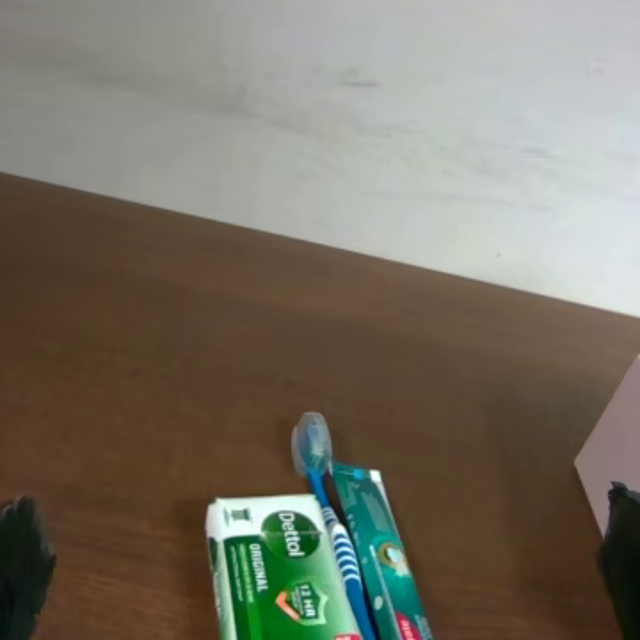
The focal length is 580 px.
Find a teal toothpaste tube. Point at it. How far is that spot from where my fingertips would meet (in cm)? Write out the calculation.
Where the fingertips would meet: pixel (323, 525), depth: about 9.5 cm
Teal toothpaste tube: pixel (390, 584), depth: about 26.4 cm
Ahead = object depth - fingertip depth = 26.4 - 9.5 = 16.9 cm
Right of the fingertips: about 2.9 cm
Down from the fingertips: about 8.7 cm
Distance = sqrt(ahead^2 + right^2 + down^2) = sqrt(16.9^2 + 2.9^2 + 8.7^2) = 19.2 cm
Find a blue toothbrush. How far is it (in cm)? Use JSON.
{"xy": [312, 443], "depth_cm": 33.0}
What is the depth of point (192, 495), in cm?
30.8
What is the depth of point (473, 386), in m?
0.454
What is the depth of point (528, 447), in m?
0.402
